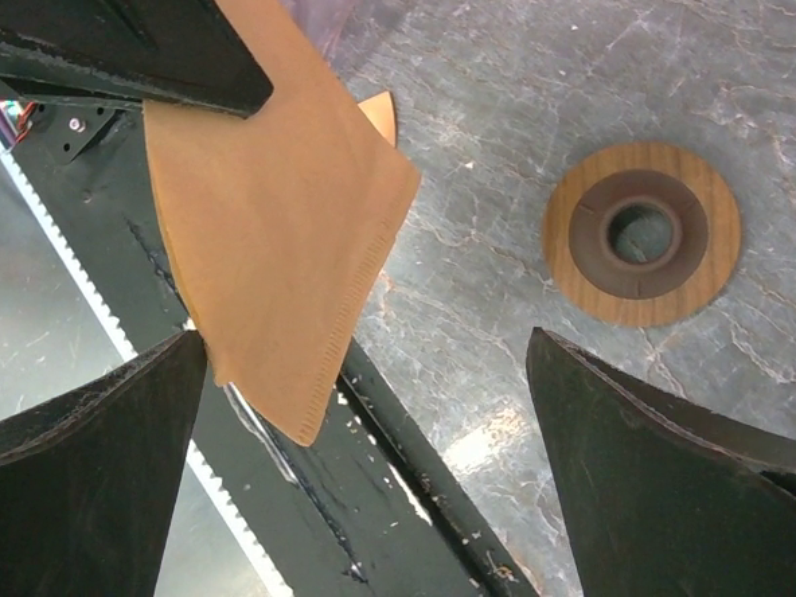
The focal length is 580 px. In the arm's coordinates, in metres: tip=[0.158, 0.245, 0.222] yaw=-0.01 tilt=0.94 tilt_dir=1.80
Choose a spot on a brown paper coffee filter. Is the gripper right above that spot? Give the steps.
Brown paper coffee filter: pixel (284, 187)
Where the gripper would land: (476, 309)
Error right in the picture ≈ -0.030 m
Error up in the picture ≈ 0.046 m
Picture right, in the arm's axes = (cos(yaw), sin(yaw)) = (cos(-0.01), sin(-0.01)) = (1.000, -0.010)
Picture up, in the arm's axes = (-sin(yaw), cos(yaw)) = (0.010, 1.000)
Move = error right × picture right + error up × picture up = -0.030 × (1.000, -0.010) + 0.046 × (0.010, 1.000) = (-0.030, 0.046) m
Goal = tip + move = (0.158, 0.245) + (-0.030, 0.046) = (0.128, 0.291) m
Distance to move = √((-0.030)² + 0.046²) = 0.055 m
Lined up (within 0.02 m)? 0.055 ≥ 0.02, so no
